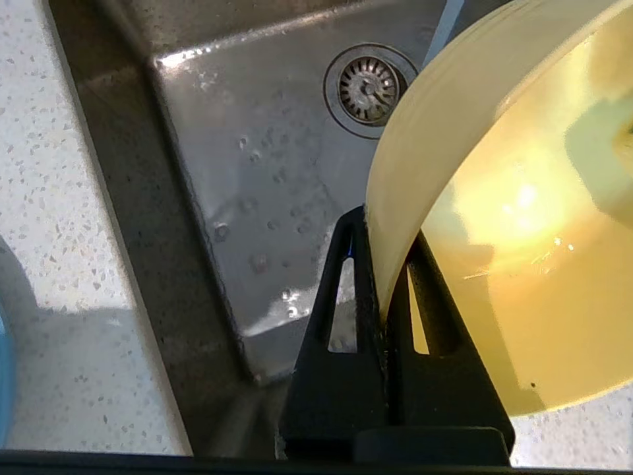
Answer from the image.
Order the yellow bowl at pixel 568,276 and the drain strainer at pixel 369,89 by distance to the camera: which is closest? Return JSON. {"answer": "yellow bowl"}
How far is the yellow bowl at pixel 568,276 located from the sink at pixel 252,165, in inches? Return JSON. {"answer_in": 13.6}
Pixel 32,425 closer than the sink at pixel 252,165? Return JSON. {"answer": true}
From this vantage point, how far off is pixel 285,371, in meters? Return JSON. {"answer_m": 0.429}
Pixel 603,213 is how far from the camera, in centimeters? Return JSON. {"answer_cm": 15.1}
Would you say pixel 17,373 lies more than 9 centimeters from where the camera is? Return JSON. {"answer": true}
